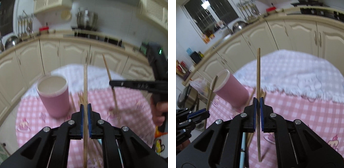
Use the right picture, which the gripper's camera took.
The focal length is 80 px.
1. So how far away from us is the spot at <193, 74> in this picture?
I'd say 92.6cm.
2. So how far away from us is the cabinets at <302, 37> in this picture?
I'd say 61.7cm.
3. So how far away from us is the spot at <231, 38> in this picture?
I'd say 91.0cm.
